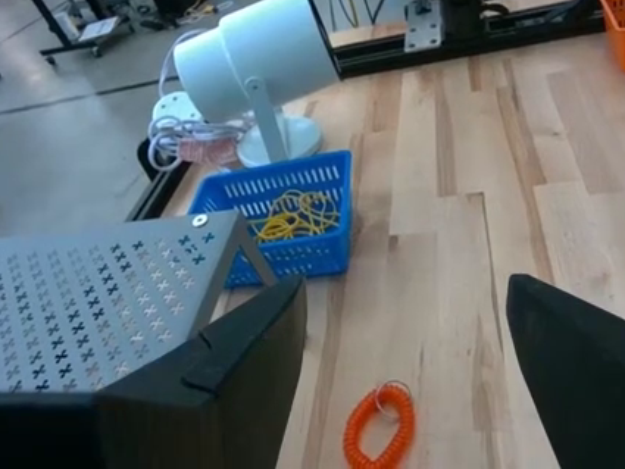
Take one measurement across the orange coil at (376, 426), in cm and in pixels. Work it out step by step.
Physical size ≈ 4.3 cm
Edge pixels: (347, 426), (413, 426)
Size in pixels = 413 - 347 = 66 px
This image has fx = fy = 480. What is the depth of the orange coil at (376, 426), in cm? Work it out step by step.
Depth = focal length · physical size / size in pixels = 480 · 4.3 / 66 = 31.3 cm
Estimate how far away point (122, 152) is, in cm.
263.0
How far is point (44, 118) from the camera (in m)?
3.274
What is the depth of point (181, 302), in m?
0.241
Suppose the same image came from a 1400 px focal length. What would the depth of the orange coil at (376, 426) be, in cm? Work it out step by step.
Depth = focal length · physical size / size in pixels = 1400 · 4.3 / 66 = 91.2 cm
